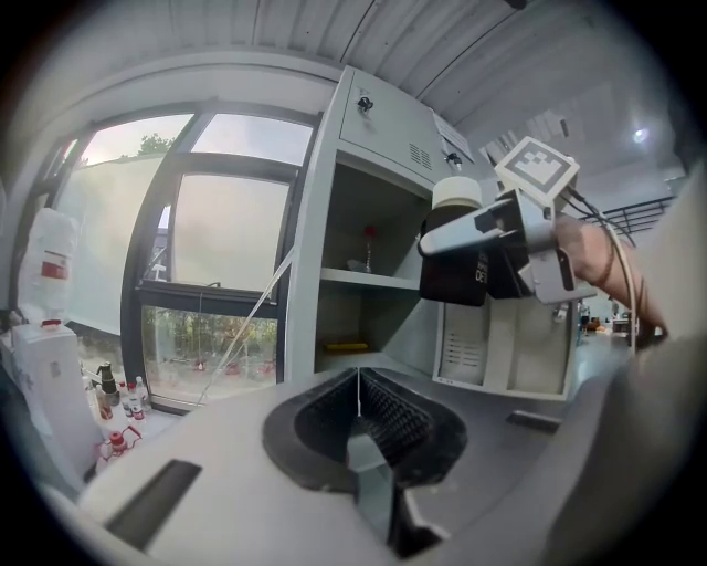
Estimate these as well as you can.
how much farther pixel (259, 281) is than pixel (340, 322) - 0.196 m
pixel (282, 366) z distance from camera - 0.775 m
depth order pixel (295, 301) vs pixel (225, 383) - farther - Pixel (225, 383)
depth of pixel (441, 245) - 0.153 m
